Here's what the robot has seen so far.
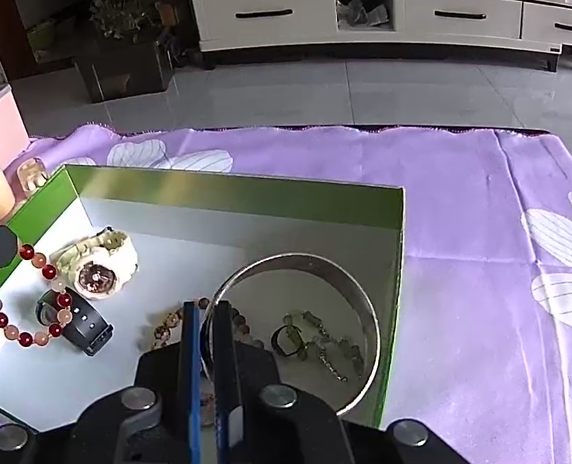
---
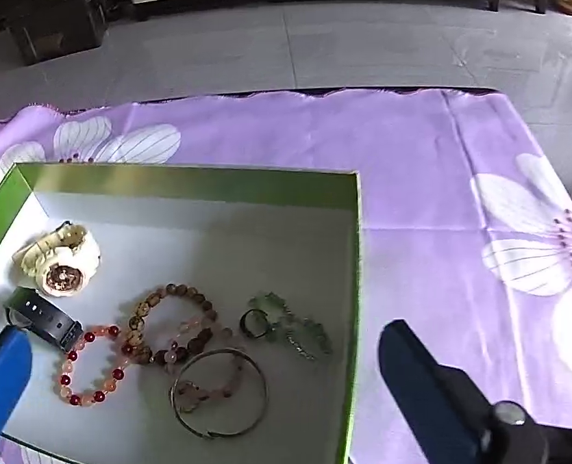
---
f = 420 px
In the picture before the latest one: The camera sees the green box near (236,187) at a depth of 29.3 cm.
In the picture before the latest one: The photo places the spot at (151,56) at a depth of 154.9 cm.
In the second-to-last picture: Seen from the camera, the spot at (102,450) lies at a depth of 6.1 cm.
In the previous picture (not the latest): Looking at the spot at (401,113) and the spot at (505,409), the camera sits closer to the spot at (505,409).
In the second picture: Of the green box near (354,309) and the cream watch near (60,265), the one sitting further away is the cream watch.
